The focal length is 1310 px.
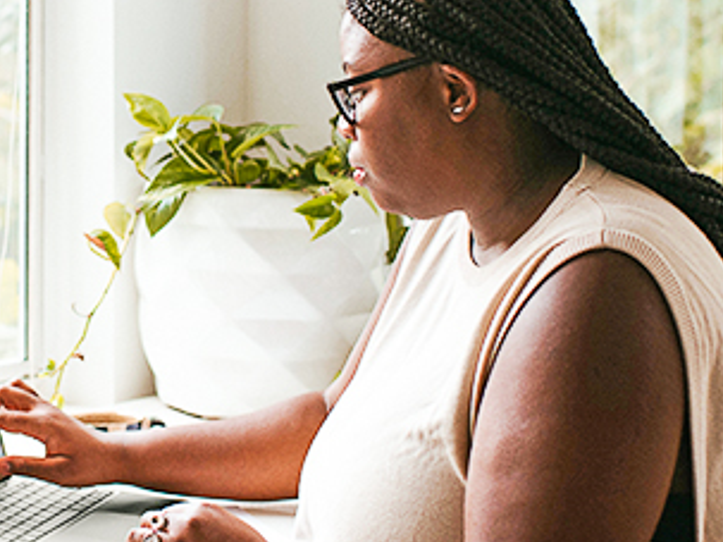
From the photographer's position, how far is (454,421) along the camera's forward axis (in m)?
1.17

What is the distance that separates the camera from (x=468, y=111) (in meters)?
1.23

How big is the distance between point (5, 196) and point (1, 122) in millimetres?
125

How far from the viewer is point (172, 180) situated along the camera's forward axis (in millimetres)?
2064

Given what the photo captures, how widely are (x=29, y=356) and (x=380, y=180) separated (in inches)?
43.1

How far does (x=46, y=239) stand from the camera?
7.29 feet

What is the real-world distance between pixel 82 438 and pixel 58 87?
846mm

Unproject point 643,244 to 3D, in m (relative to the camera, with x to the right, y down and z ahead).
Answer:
(0.22, -0.02, 1.12)

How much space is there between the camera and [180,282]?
2.03 meters

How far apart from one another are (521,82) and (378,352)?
38 cm

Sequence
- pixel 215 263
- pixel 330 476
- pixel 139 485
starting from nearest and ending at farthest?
pixel 330 476 → pixel 139 485 → pixel 215 263

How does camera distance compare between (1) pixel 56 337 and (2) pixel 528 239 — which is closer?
(2) pixel 528 239

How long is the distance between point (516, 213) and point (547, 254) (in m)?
0.14

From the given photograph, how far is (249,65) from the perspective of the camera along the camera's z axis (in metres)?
2.46

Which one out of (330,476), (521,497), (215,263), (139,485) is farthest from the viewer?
(215,263)

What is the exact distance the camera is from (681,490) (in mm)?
1154

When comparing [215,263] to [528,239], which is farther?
[215,263]

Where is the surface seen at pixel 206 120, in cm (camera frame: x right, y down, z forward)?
(-26, -25, 216)

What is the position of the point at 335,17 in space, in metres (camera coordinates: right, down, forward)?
(-0.05, -0.45, 2.35)

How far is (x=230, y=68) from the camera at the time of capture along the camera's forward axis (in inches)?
95.2

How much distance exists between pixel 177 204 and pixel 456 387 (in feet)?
3.07

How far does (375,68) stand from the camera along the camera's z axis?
1.28 meters
